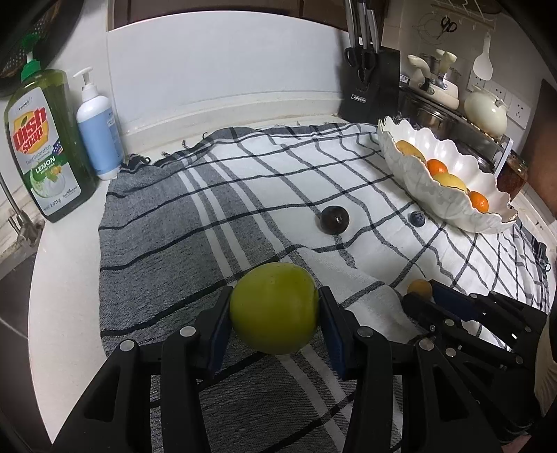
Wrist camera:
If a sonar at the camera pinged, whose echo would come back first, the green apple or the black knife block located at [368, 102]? The green apple.
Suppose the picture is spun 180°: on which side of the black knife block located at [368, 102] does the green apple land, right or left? Right.
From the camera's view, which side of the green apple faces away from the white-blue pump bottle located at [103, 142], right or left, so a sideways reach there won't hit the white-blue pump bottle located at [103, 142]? Right.
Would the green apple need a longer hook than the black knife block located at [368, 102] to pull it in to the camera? No.
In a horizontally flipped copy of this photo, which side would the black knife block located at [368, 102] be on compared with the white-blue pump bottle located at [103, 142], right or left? Left.
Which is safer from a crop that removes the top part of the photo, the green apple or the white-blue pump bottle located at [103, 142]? The green apple.
